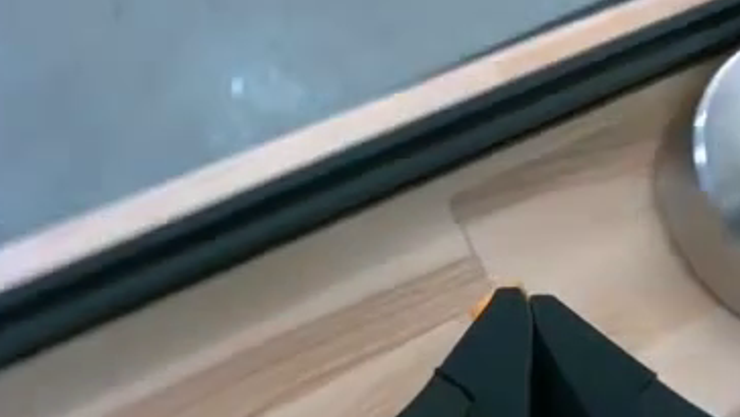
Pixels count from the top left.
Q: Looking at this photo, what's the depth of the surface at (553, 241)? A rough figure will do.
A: 25 cm
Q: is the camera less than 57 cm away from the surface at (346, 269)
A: yes
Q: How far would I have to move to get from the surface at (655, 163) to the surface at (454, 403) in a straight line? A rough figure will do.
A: 23 cm
